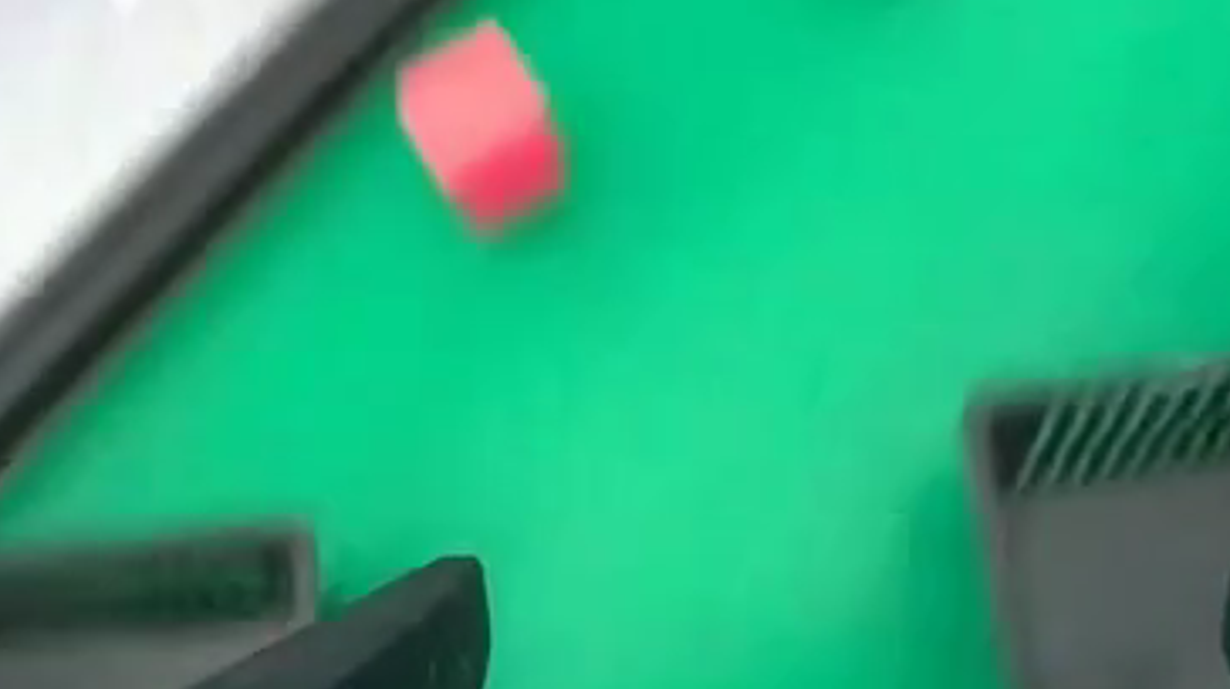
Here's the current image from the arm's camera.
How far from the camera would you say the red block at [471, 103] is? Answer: 27.6 cm.
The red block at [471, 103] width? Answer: 3.5 cm.
